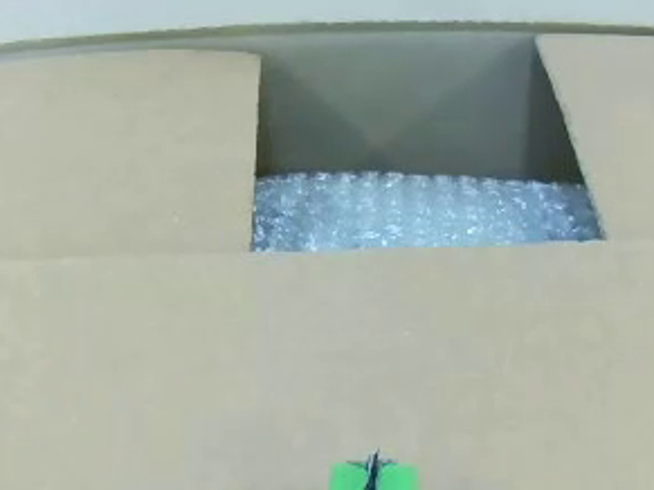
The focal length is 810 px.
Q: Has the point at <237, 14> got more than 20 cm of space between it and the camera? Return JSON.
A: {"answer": true}
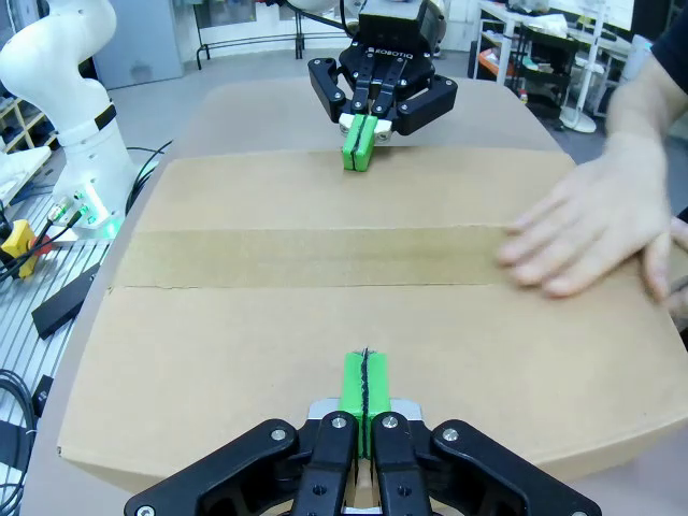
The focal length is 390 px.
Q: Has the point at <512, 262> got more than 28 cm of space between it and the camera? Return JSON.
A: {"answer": false}
